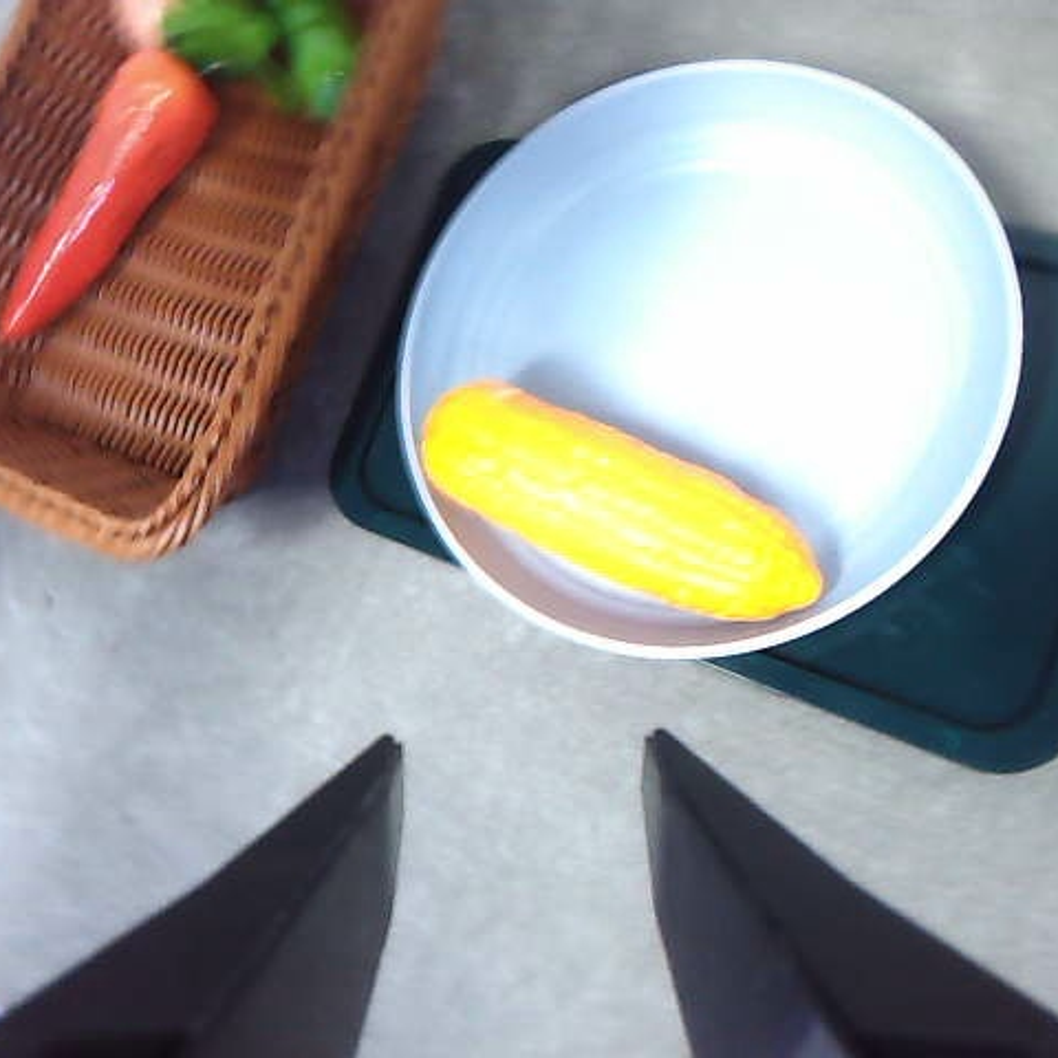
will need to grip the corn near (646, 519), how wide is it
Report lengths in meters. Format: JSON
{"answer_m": 0.042}
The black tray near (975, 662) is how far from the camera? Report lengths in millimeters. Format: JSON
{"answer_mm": 295}
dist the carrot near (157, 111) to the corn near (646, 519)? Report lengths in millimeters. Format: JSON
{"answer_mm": 267}
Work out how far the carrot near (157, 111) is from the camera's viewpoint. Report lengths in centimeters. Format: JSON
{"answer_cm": 40.0}
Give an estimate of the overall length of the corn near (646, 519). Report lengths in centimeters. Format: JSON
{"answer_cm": 13.4}
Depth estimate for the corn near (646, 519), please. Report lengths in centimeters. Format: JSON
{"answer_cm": 29.6}
